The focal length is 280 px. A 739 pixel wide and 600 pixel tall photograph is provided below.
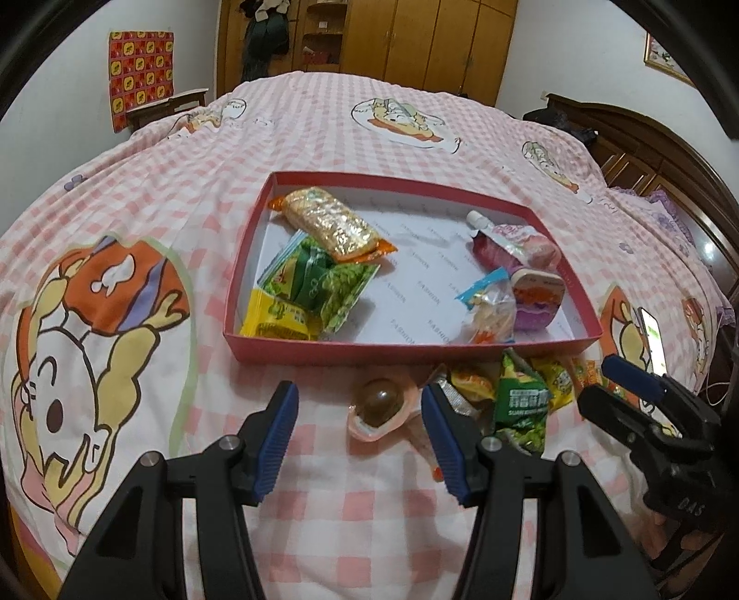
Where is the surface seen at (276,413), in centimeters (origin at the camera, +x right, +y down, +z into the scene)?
(-2.8, 3.4, 9.2)

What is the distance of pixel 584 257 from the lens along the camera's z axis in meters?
0.274

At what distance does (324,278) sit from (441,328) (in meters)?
0.086

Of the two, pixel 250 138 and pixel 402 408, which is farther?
pixel 250 138

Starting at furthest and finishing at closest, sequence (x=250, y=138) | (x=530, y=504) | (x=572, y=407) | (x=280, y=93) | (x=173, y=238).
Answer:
(x=280, y=93) > (x=250, y=138) > (x=173, y=238) > (x=572, y=407) > (x=530, y=504)

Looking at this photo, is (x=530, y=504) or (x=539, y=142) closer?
(x=530, y=504)

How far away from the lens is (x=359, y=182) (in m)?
0.241

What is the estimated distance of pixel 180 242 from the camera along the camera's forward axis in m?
0.183

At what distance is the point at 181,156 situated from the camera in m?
0.328

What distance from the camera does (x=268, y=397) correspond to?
146 millimetres

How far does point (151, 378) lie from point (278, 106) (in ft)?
2.207

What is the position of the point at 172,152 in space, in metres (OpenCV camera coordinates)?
(-0.295, -0.261, 0.324)

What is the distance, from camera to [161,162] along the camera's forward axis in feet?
0.969

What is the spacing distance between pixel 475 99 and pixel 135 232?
3163 millimetres

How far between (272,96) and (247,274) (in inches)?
27.85

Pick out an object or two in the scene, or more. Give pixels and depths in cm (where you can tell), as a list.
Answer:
- golden cracker pack (333, 224): 20.2 cm
- jelly cup (380, 406): 13.9 cm
- small tin (536, 295): 17.6 cm
- clear candy bag (489, 309)
- pink pouch (513, 244): 20.2 cm
- shallow red box (407, 353): 14.6 cm

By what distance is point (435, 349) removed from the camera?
0.145m

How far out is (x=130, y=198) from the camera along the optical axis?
0.227 m
